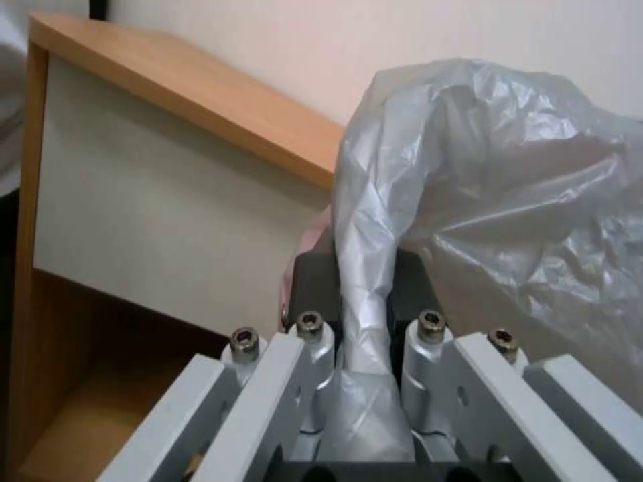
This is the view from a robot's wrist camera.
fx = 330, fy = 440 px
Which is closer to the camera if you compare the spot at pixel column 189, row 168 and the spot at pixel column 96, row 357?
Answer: spot at pixel column 189, row 168
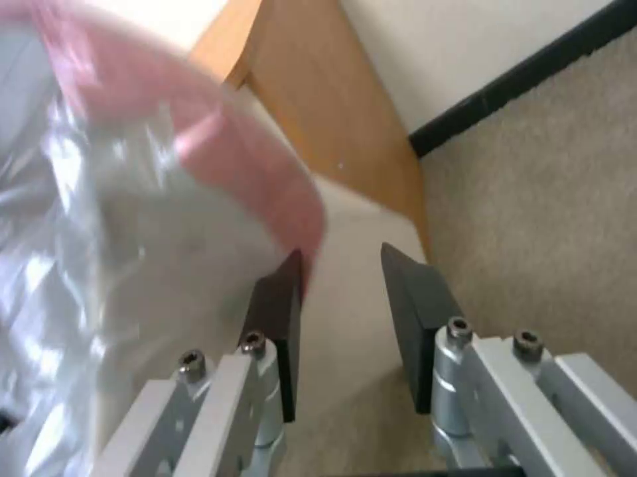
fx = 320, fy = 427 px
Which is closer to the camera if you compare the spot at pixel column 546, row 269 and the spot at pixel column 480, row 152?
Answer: spot at pixel column 546, row 269
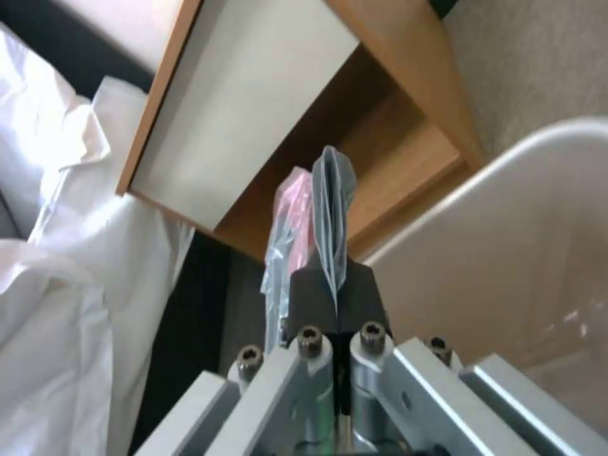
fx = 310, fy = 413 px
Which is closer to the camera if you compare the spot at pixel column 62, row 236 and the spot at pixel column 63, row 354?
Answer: spot at pixel column 63, row 354
